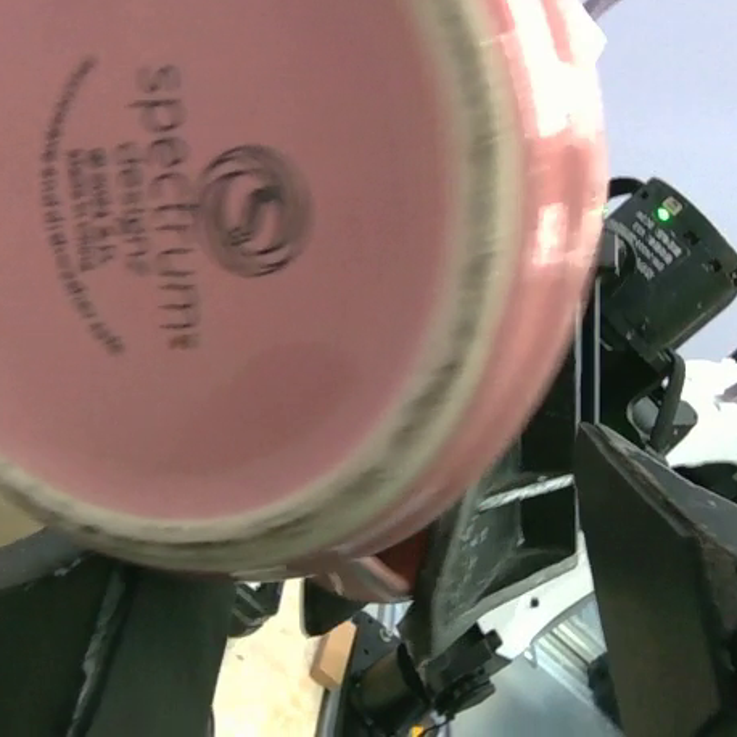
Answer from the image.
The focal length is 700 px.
If this photo were placed immediately to the left of another photo, would the pink mug be closer to the join than to this photo's outer edge?

no

If only the right half of the picture were blacked out, would the pink mug be mostly blacked out too?

no

